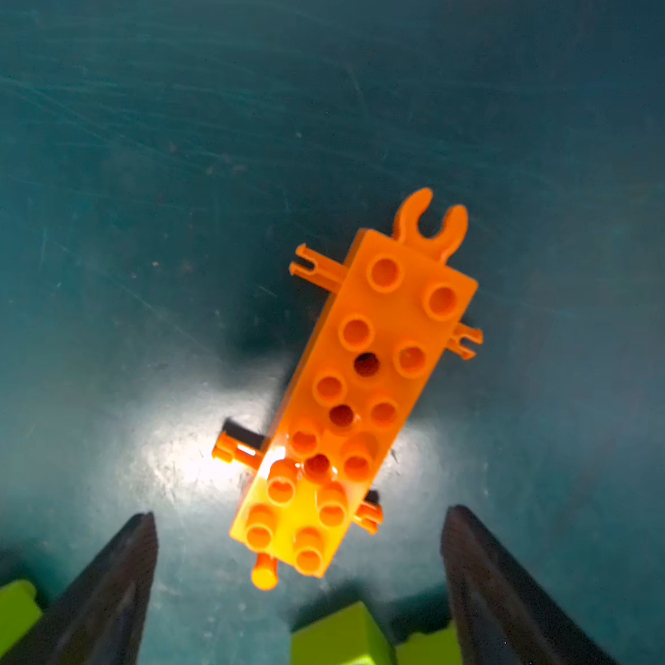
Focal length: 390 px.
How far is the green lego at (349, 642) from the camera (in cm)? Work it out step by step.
Physical size ≈ 3.4 cm
Opposite edges: (291, 642), (387, 642)
Size in the image = 387 − 291 = 96 px
Depth = focal length × physical size / size in the image = 390 × 3.4 / 96 = 13.8 cm
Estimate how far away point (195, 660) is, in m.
0.155
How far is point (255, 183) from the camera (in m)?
0.118
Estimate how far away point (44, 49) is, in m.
0.114
